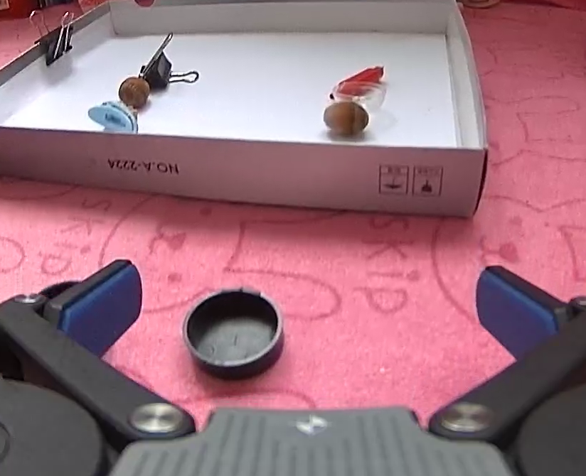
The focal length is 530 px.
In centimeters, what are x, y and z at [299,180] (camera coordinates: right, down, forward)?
(0.3, -2.5, 22.6)

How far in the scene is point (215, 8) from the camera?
40.8 centimetres

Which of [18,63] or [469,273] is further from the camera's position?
[18,63]

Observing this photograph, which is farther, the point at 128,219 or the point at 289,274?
the point at 128,219

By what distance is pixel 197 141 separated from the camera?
223 millimetres

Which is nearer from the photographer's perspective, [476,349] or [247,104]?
[476,349]

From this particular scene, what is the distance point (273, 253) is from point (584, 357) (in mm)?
157

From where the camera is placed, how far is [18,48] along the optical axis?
1.492 ft

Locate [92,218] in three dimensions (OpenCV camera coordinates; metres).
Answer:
(-0.095, -0.007, 0.240)

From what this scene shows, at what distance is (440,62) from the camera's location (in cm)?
34.2

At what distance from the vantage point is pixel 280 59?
0.36m

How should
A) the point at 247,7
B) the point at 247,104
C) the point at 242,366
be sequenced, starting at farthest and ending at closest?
the point at 247,7
the point at 247,104
the point at 242,366

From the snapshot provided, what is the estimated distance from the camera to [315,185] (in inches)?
8.91

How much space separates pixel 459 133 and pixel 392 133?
0.04 m

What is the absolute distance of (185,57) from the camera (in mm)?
379

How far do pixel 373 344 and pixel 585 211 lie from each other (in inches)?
4.76

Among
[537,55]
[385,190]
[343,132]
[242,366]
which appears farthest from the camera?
[537,55]

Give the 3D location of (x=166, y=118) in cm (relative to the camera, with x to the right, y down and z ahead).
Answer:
(-7.7, -7.1, 30.8)

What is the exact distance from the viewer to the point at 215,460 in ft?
0.18

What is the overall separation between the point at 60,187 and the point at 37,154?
2.1 centimetres

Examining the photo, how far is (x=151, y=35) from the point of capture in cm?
42.9

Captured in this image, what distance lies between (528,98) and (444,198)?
0.14 meters

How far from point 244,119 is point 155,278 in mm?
129
